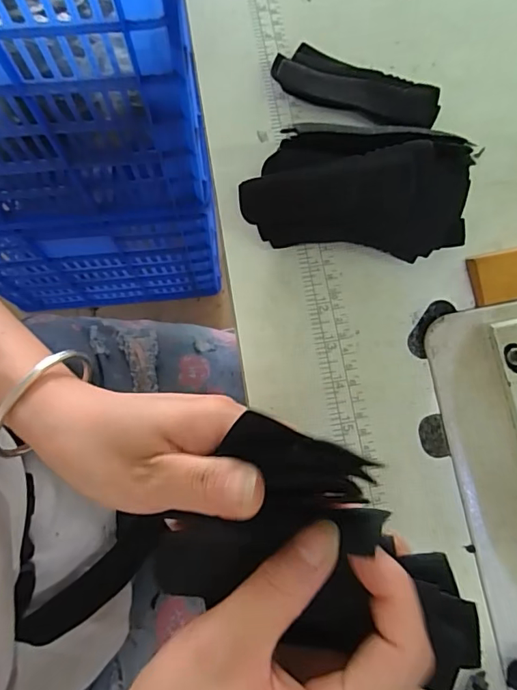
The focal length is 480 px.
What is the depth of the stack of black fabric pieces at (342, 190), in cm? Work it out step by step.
Opposite edges: (240, 184), (464, 209)
Real size ≈ 13.8 cm
Size in the image = √((464 − 240)² + (209 − 184)²) = 225 px
Distance = focal length × real size / size in the image = 480 × 13.8 / 225 = 29.4 cm
